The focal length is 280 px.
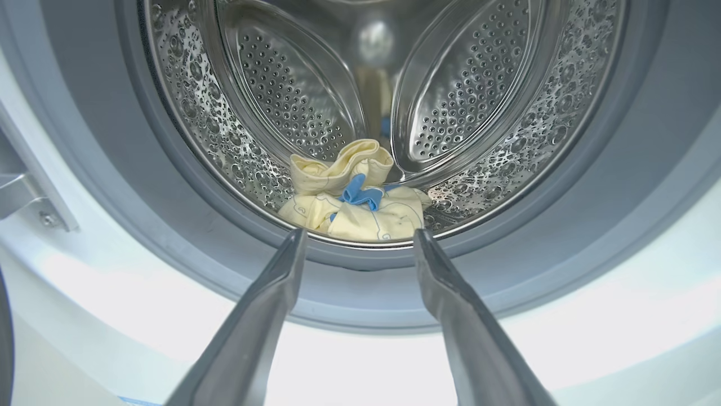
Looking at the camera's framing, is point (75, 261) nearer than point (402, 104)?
Yes

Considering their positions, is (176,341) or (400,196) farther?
(400,196)

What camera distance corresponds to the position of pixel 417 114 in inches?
16.03

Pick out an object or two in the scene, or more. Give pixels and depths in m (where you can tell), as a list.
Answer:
- steel drum (467, 85)
- grey gasket (141, 197): 0.152 m

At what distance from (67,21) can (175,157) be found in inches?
3.34

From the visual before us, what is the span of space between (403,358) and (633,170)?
0.197 meters

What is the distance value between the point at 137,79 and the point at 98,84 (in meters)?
0.026

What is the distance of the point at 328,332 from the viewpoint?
0.211 meters

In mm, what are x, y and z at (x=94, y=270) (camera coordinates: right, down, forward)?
(-192, 53, 190)

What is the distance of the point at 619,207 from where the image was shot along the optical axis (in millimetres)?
132

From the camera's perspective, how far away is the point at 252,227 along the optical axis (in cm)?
21.0

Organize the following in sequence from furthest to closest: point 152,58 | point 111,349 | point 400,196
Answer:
point 400,196 → point 111,349 → point 152,58

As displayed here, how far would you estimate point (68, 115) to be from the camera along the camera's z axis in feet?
0.404

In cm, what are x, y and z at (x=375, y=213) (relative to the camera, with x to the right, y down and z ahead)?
(1.8, 2.0, 31.4)

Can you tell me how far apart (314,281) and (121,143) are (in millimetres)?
146

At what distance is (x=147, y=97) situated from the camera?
0.523 feet

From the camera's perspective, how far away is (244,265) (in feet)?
0.612

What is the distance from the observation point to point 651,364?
165 millimetres
